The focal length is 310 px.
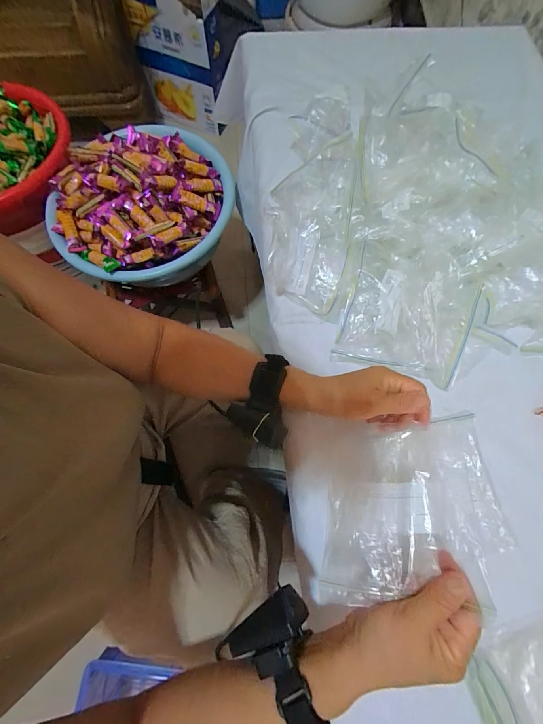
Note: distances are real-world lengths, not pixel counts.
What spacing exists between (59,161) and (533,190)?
793 mm

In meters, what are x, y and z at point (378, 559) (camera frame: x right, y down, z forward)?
(0.092, 0.170, 0.263)

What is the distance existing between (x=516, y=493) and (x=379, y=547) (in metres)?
0.212

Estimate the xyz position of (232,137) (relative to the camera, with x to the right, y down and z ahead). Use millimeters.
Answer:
(-145, -824, 1123)

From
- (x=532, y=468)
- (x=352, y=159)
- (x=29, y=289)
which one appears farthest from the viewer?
(x=352, y=159)

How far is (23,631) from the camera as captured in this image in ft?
0.628

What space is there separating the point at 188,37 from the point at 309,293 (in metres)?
1.007

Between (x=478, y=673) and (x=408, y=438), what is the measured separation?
22.3 cm

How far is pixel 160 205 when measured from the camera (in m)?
0.569

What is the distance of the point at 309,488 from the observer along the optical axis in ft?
1.186

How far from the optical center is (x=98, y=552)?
267mm

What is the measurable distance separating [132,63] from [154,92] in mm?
90

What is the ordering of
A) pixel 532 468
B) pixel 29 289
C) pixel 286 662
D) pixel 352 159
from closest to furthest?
1. pixel 29 289
2. pixel 286 662
3. pixel 532 468
4. pixel 352 159

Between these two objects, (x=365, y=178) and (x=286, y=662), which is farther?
(x=365, y=178)

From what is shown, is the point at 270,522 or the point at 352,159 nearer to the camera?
the point at 352,159

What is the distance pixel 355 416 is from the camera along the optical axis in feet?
1.026

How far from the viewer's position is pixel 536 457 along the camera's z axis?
36.9 centimetres

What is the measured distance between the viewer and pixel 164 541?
1.327ft

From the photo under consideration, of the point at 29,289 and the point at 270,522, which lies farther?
the point at 270,522

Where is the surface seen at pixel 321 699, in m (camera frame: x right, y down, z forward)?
(0.038, 0.257, 0.233)

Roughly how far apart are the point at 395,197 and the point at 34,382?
427 millimetres

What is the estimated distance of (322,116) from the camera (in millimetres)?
445

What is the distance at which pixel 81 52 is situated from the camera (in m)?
0.879
